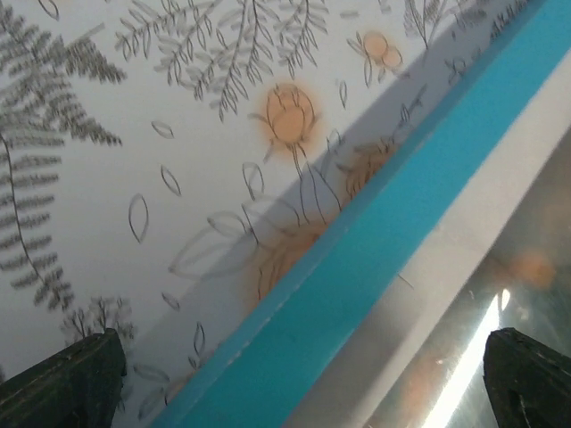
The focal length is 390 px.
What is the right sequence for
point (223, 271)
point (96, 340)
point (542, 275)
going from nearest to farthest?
1. point (96, 340)
2. point (223, 271)
3. point (542, 275)

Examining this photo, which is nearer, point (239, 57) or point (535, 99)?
point (239, 57)

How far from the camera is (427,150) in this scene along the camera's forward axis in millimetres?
125

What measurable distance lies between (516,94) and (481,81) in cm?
1.7

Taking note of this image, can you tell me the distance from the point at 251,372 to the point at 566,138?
144mm

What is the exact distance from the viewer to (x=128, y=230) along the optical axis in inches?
4.17

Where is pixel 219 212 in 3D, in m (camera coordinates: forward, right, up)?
(0.114, -0.019, 0.000)

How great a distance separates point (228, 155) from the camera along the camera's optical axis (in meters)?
0.117

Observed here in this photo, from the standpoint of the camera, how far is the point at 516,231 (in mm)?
131

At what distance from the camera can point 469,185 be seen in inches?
5.20

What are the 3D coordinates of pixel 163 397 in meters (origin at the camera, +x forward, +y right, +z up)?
(0.103, -0.032, -0.049)

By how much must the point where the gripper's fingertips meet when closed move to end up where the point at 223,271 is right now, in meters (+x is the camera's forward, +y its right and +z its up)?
(0.017, -0.022, 0.018)

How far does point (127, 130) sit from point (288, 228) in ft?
0.178

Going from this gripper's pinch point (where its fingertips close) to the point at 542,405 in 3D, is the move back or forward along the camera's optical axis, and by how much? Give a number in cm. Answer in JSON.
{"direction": "back", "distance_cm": 2.3}

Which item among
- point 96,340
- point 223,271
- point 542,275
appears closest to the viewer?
point 96,340

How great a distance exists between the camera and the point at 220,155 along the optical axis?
11.6 cm

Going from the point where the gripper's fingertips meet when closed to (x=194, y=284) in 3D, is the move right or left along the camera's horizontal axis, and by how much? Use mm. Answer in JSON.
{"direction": "left", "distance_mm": 30}

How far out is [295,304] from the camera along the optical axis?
0.361 feet

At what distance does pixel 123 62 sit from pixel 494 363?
125mm

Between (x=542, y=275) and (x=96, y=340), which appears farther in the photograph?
(x=542, y=275)

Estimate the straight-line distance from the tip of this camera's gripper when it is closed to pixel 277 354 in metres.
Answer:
0.015

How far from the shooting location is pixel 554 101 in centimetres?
14.6

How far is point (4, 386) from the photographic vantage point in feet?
0.219

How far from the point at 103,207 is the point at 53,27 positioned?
0.171 feet

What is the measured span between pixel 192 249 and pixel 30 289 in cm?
4.1

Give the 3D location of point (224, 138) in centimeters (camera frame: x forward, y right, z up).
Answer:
(11.7, -1.8, 2.3)

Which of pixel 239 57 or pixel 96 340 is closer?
pixel 96 340
